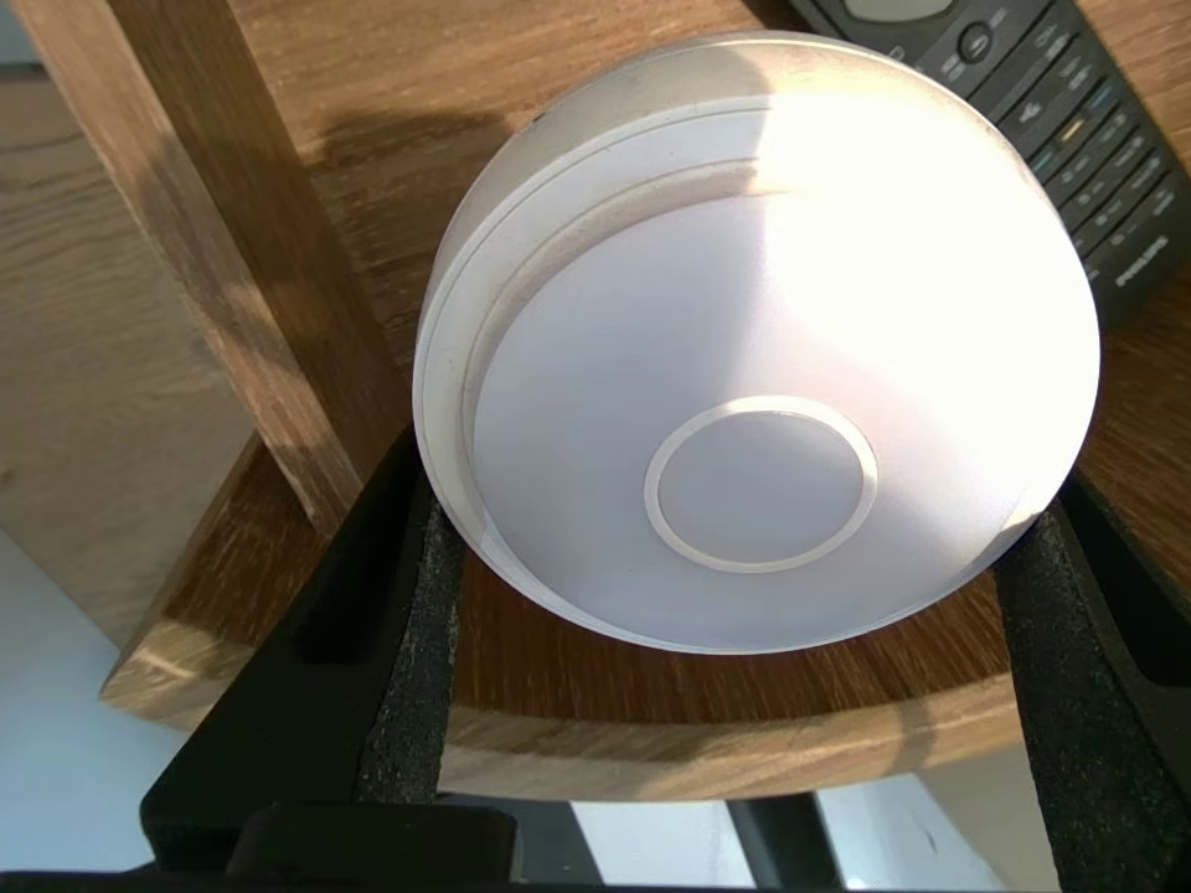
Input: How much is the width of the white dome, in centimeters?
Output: 7.4 centimetres.
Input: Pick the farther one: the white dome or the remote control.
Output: The remote control.
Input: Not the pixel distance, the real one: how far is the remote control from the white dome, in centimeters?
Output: 17.0 centimetres.
